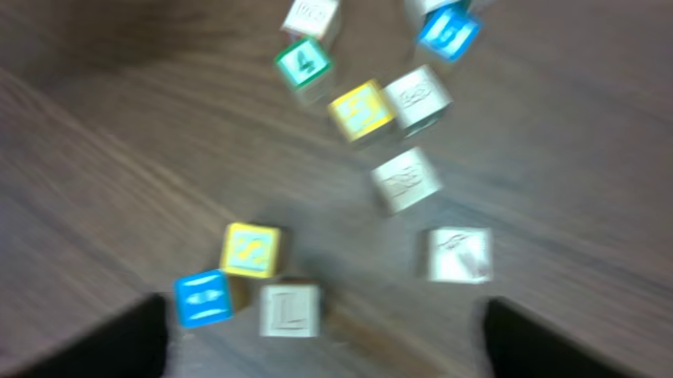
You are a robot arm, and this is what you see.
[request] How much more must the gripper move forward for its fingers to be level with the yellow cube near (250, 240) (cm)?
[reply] 10.4
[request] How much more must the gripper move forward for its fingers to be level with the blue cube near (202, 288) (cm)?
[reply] 8.9
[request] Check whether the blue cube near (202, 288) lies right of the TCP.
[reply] Nope
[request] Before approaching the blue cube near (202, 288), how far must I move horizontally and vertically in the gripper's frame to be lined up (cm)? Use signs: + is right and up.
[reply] -8.0, -7.0
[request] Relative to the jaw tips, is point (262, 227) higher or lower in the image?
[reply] Higher
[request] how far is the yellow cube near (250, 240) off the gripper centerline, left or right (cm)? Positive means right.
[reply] -5.1
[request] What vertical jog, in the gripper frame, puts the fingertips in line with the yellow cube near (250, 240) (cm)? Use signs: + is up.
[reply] -4.5
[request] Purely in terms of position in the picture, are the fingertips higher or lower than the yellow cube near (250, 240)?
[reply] Lower
